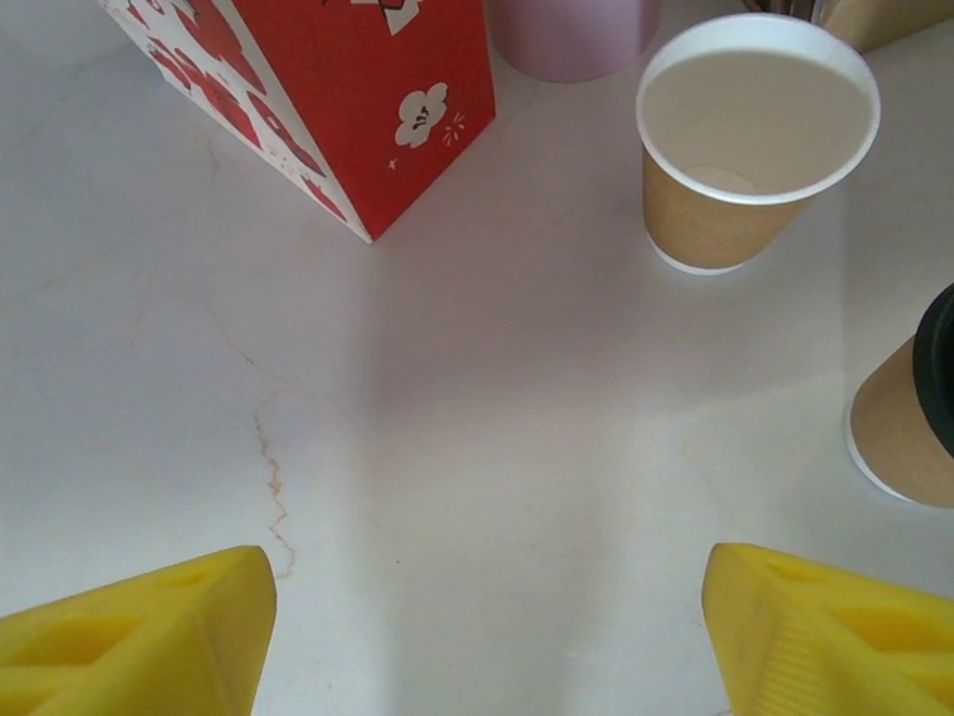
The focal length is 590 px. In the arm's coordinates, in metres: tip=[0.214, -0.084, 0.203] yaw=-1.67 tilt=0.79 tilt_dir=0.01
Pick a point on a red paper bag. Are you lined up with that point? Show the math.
Red paper bag: pixel (321, 90)
Where the gripper would land if lowered straight down: (536, 567)
Error right in the image ≈ -0.072 m
Error up in the image ≈ 0.181 m
Image right, in the arm's axes = (cos(yaw), sin(yaw)) = (cos(-1.67), sin(-1.67)) = (-0.099, -0.995)
Image up, in the arm's axes = (-sin(yaw), cos(yaw)) = (0.995, -0.099)
Move = error right × image right + error up × image up = -0.072 × (-0.099, -0.995) + 0.181 × (0.995, -0.099) = (0.187, 0.054) m
Target = tip + move = (0.214, -0.084) + (0.187, 0.054) = (0.401, -0.030) m
Length of the move = √(0.187² + 0.054²) = 0.195 m
Lined up (within 0.02 m)? 0.195 ≥ 0.02, so no
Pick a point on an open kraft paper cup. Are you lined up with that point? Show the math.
Open kraft paper cup: pixel (723, 217)
Where the gripper would land if lowered straight down: (536, 567)
Error right in the image ≈ 0.083 m
Error up in the image ≈ 0.129 m
Image right, in the arm's axes = (cos(yaw), sin(yaw)) = (cos(-1.67), sin(-1.67)) = (-0.099, -0.995)
Image up, in the arm's axes = (-sin(yaw), cos(yaw)) = (0.995, -0.099)
Move = error right × image right + error up × image up = 0.083 × (-0.099, -0.995) + 0.129 × (0.995, -0.099) = (0.120, -0.095) m
Target = tip + move = (0.214, -0.084) + (0.120, -0.095) = (0.334, -0.179) m
Length of the move = √(0.120² + (-0.095)²) = 0.153 m
Lined up (within 0.02 m)? 0.153 ≥ 0.02, so no
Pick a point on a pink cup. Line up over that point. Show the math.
Pink cup: pixel (574, 30)
Where the gripper would land if lowered straight down: (536, 567)
Error right in the image ≈ 0.035 m
Error up in the image ≈ 0.274 m
Image right, in the arm's axes = (cos(yaw), sin(yaw)) = (cos(-1.67), sin(-1.67)) = (-0.099, -0.995)
Image up, in the arm's axes = (-sin(yaw), cos(yaw)) = (0.995, -0.099)
Move = error right × image right + error up × image up = 0.035 × (-0.099, -0.995) + 0.274 × (0.995, -0.099) = (0.269, -0.062) m
Target = tip + move = (0.214, -0.084) + (0.269, -0.062) = (0.483, -0.146) m
Length of the move = √(0.269² + (-0.062)²) = 0.276 m
Lined up before the move (within 0.02 m)? 0.276 ≥ 0.02, so no
